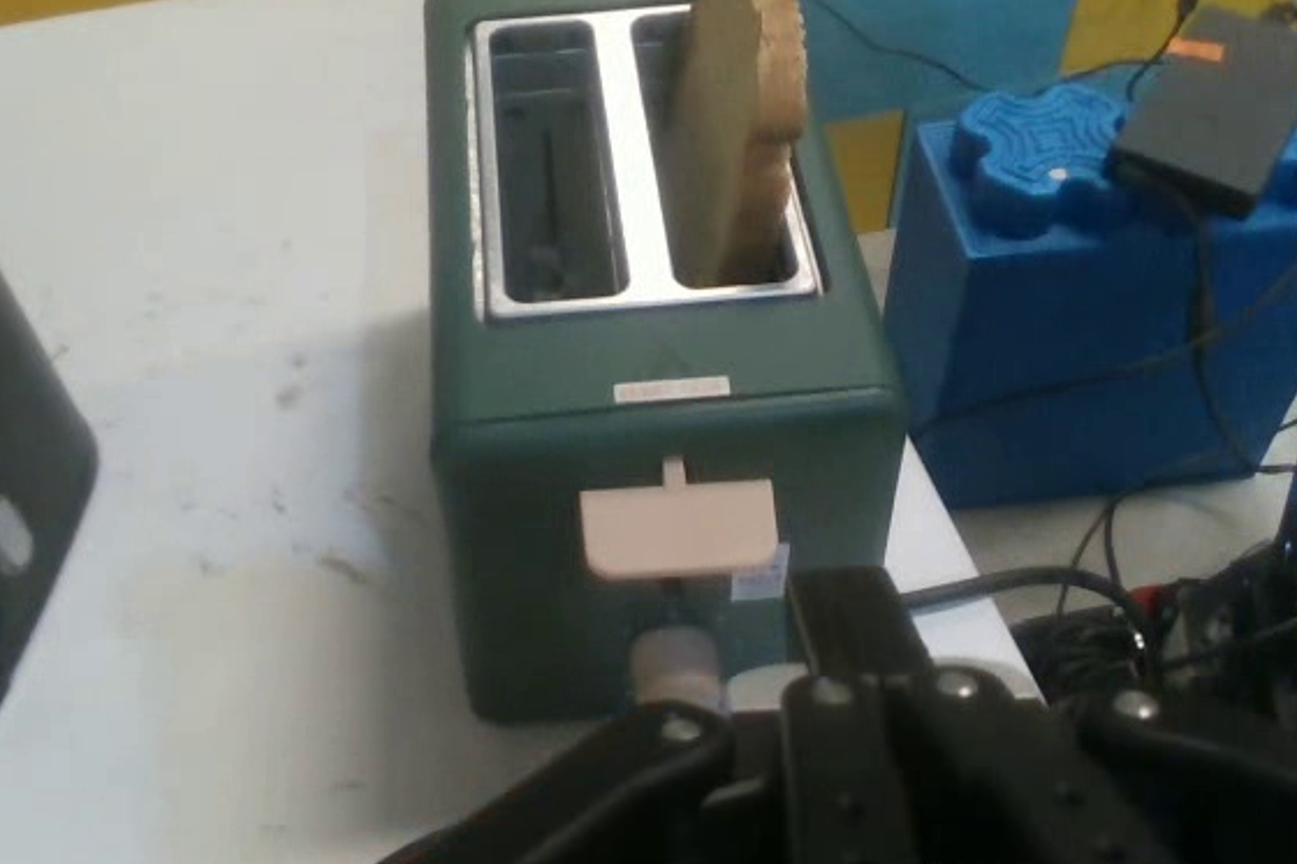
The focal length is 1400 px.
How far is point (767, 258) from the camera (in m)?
0.41
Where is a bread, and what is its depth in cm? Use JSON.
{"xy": [739, 105], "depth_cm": 39.8}
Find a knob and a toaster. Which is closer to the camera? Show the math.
Knob: pixel (679, 670), depth ≈ 42.1 cm
Toaster: pixel (647, 427), depth ≈ 35.5 cm
Compare the depths: 35.5 < 42.1
Answer: toaster
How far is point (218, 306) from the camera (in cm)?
60.9
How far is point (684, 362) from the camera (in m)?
0.37
